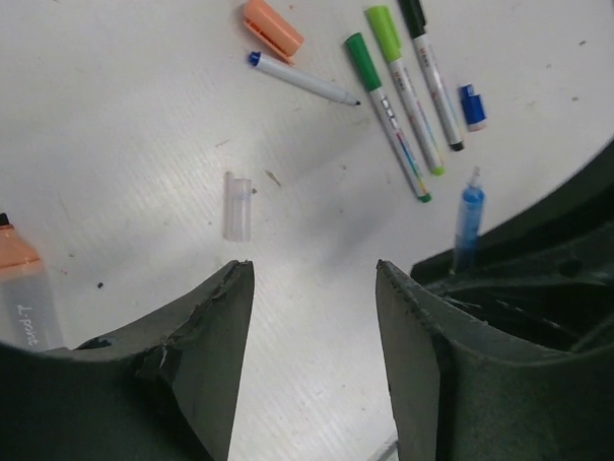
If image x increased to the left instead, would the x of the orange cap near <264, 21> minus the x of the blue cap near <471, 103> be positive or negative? positive
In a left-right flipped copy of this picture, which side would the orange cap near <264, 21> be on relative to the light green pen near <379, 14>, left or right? right
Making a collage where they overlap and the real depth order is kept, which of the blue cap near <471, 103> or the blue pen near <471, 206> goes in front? the blue pen
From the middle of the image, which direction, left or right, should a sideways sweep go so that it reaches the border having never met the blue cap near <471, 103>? left
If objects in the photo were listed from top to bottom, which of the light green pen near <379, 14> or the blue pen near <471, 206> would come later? the blue pen
